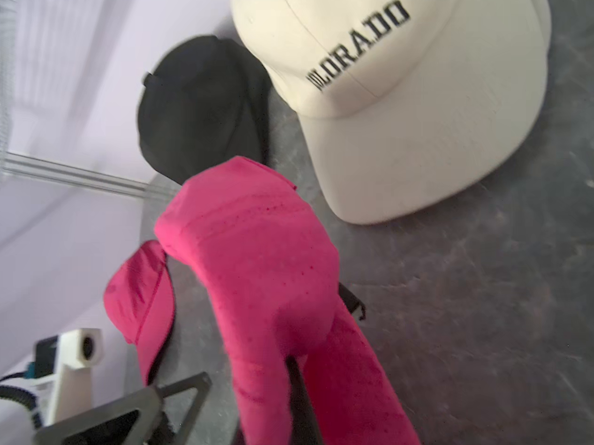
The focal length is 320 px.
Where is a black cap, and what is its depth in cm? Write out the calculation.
Location: (203, 105)
Edge pixels: (138, 107), (266, 112)
Size in pixels = √((266 − 138)² + (112 − 107)²) = 128 px
Physical size ≈ 14.9 cm
Distance from the camera = focal length × physical size / size in pixels = 320 × 14.9 / 128 = 37.2 cm
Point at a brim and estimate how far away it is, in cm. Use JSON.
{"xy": [397, 155], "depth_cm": 20.9}
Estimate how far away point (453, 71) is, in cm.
18.4
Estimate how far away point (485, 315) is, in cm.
17.0
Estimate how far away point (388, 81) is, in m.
0.206
